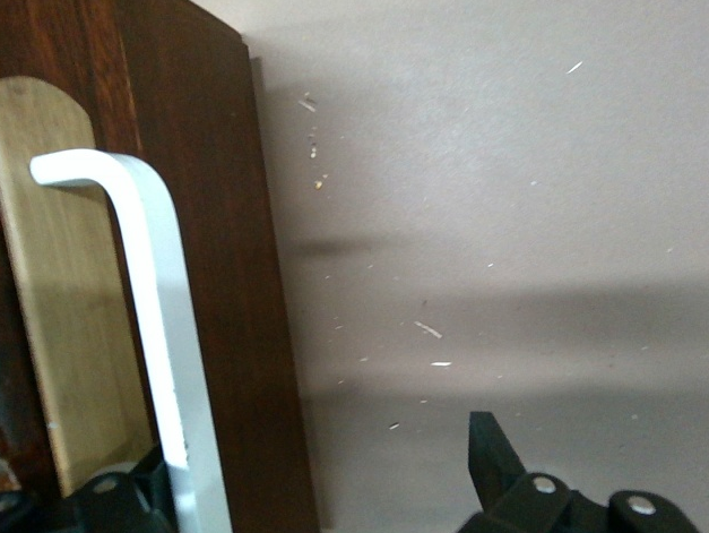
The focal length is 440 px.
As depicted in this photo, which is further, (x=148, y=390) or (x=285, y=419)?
(x=285, y=419)

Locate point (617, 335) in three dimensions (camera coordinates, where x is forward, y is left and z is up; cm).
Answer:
(21.6, -13.2, -3.4)

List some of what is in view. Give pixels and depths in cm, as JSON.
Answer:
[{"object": "handle", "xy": [160, 334], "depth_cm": 11.7}]

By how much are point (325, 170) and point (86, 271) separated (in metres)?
0.15

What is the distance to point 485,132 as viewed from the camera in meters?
0.22

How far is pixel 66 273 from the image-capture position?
0.420ft

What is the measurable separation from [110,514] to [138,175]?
83mm

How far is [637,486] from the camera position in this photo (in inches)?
8.77

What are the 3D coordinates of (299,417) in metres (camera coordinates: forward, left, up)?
(0.269, 0.034, -0.093)

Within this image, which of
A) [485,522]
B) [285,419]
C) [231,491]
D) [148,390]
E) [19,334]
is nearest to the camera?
[485,522]

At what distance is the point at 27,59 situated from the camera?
0.481 feet

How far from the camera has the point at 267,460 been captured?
22.0cm

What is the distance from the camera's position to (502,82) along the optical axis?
0.22 metres

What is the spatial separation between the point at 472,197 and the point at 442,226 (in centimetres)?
2.2

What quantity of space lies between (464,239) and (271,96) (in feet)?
0.45

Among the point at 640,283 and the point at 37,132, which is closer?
the point at 37,132

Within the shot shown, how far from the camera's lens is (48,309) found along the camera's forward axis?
4.81 inches

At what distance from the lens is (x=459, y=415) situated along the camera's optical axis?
0.25 meters
